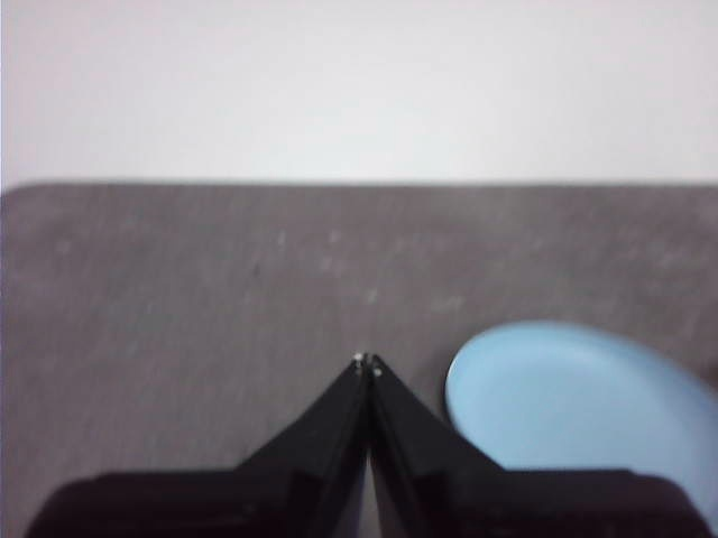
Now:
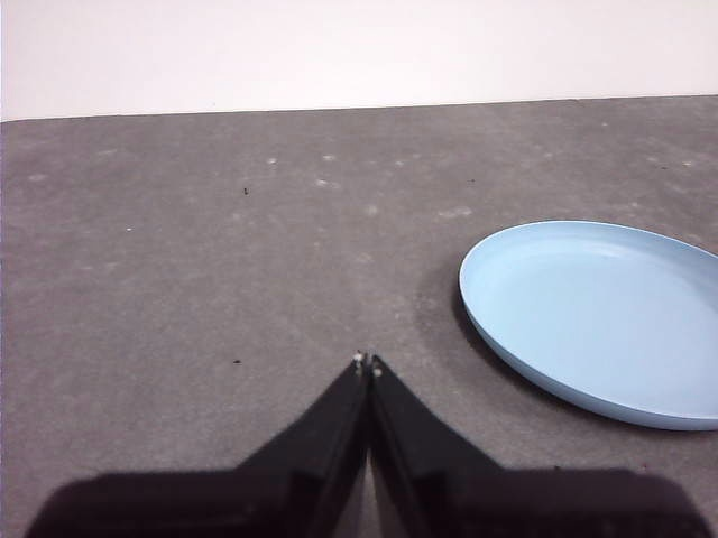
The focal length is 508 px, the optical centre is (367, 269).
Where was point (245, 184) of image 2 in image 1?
[256, 263]
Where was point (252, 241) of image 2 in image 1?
[261, 326]
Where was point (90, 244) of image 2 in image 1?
[113, 323]
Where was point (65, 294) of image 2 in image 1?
[90, 375]
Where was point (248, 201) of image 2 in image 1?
[258, 282]
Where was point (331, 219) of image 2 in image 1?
[334, 304]
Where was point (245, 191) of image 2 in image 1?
[255, 271]
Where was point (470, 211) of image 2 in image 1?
[461, 302]
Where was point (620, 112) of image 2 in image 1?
[608, 200]
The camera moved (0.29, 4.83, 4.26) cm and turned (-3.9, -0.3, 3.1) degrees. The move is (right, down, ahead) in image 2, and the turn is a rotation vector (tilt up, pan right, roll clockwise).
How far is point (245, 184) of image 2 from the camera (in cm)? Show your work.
In image 1: (256, 263)
Lens distortion: small
Corrected for the turn = (256, 263) rotated by (3.9, 0.3, -3.1) degrees = (257, 234)
Shift in y = 234 - 184 = 50 px
Pixels from centre = 234 - 269 = -35 px
Depth = (focal length * move down - pixels from centre * move ahead) / shift = (508 * 4.83 - (-35) * 4.26) / 50 = (2453.64 - (-149.1)) / 50 = 2602.74 / 50 = 52.1 cm
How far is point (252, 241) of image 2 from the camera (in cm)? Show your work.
In image 1: (261, 326)
Lens distortion: small
Corrected for the turn = (261, 326) rotated by (3.9, 0.3, -3.1) degrees = (267, 297)
Shift in y = 297 - 241 = 56 px
Pixels from centre = 297 - 269 = 28 px
Depth = (focal length * move down - pixels from centre * move ahead) / shift = (508 * 4.83 - 28 * 4.26) / 56 = (2453.64 - 119.28) / 56 = 2334.36 / 56 = 41.7 cm
